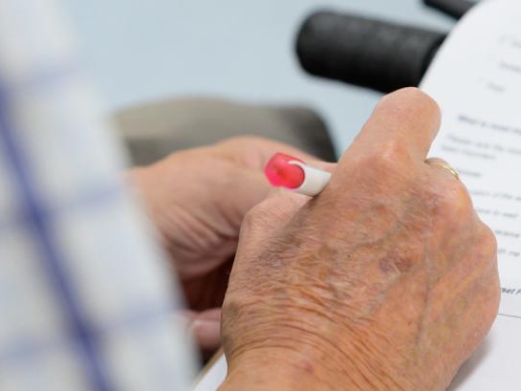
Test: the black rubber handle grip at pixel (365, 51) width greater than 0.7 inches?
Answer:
yes
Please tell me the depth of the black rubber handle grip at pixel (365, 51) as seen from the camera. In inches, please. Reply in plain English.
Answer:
Around 37.8 inches.
